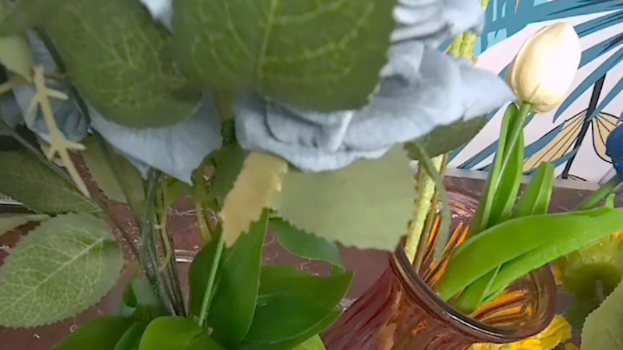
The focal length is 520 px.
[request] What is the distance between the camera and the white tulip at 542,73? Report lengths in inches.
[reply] around 11 in
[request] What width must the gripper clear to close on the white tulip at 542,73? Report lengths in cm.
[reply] around 3 cm
